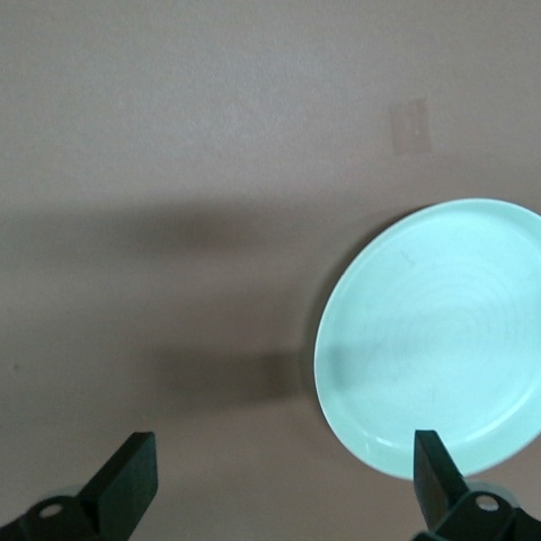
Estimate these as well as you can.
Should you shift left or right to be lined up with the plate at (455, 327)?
Right, no doubt.

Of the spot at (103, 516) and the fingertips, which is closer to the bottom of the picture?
The spot at (103, 516) is nearer the bottom of the picture than the fingertips.

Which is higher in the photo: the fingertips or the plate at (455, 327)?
In the photo, the plate at (455, 327) appears higher than the fingertips.

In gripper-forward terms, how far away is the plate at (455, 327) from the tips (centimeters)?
11.5 cm from the fingertips.

